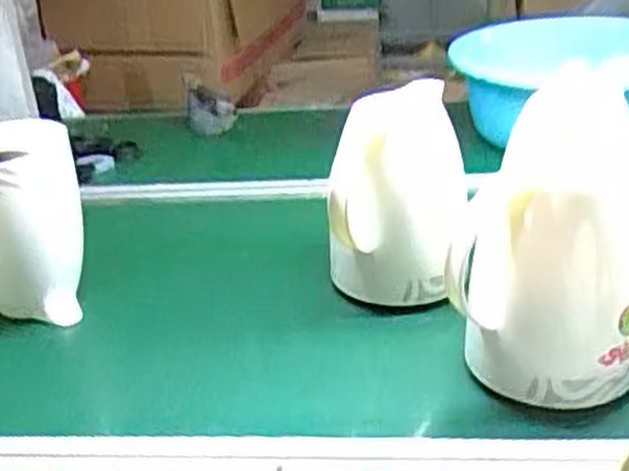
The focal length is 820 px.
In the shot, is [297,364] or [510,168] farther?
[510,168]

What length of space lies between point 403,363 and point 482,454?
0.478 ft

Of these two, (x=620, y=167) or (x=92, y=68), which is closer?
(x=620, y=167)

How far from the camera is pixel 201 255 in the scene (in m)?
0.943

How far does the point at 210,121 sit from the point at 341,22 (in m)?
0.364

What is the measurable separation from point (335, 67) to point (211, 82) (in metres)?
0.244

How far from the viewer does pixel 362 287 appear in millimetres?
856

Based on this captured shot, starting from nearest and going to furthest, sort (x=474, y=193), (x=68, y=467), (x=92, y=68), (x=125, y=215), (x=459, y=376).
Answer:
1. (x=68, y=467)
2. (x=459, y=376)
3. (x=125, y=215)
4. (x=474, y=193)
5. (x=92, y=68)

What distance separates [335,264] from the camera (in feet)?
2.789

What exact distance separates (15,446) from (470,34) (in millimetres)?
740

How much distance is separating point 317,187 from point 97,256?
28.4 centimetres

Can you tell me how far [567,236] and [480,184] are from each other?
32.4 cm

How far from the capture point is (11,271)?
815 mm

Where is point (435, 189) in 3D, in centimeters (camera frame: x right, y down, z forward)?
(15.6, -6.0, 106.7)

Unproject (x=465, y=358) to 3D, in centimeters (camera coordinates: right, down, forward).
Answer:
(13.7, 11.2, 74.7)

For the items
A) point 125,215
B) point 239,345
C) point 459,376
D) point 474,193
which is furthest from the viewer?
point 474,193

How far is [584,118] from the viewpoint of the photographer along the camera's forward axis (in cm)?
90.2

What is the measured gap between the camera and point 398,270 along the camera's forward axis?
81.6 centimetres

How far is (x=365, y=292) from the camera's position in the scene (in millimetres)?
859

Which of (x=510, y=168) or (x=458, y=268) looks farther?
(x=510, y=168)

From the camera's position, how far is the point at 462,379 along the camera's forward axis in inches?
29.97

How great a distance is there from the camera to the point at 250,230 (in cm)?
94.9

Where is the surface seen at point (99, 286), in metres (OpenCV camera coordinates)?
(-0.248, 0.058, 0.939)
